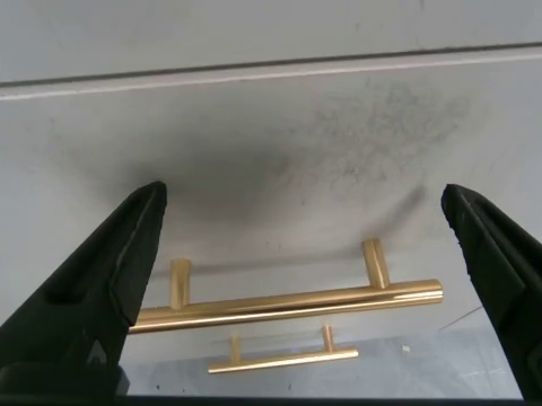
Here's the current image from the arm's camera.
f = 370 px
the depth at pixel (x=363, y=384)? [centimetres]

56.1

Depth estimate for pixel (x=479, y=373), please. [centimetres]

55.9

How far into the scene is pixel (x=480, y=370), counting from the camera? [centimetres]

56.2

Tell me the distance between the camera and pixel (x=360, y=368). [centimetres]

57.6

